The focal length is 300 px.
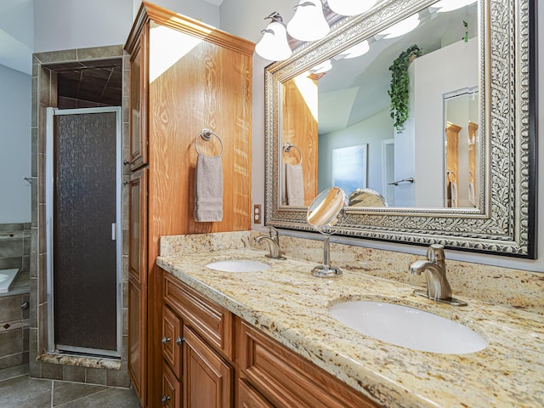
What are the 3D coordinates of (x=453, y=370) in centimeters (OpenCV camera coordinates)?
(29, 27, 48)

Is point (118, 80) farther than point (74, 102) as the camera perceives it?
No

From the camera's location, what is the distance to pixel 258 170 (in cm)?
187

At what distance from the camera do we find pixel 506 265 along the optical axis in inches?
31.3

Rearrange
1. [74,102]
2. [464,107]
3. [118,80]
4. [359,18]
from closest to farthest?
[464,107], [359,18], [118,80], [74,102]

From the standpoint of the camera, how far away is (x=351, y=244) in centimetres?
124

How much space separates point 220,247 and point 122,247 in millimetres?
737

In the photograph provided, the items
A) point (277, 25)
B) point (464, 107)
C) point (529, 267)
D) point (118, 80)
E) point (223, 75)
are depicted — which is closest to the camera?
point (529, 267)

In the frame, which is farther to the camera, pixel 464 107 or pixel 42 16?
pixel 42 16

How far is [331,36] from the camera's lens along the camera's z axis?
1.35 meters

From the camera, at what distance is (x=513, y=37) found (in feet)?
2.52

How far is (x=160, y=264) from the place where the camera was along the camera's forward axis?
1.52 meters

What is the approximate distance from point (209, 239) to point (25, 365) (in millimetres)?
1753

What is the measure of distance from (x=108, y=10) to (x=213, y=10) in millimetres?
785

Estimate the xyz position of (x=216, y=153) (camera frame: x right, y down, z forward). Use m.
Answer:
(-0.34, -0.31, 1.80)

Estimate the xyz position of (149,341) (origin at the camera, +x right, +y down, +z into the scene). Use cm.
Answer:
(-66, 73, 159)

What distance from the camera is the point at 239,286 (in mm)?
1000

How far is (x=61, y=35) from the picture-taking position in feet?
6.76

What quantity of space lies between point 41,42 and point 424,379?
9.30 feet

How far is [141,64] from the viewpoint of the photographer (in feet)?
5.29

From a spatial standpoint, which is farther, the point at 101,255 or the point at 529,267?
the point at 101,255

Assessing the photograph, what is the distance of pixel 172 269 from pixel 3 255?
7.36ft

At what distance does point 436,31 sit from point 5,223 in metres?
3.46
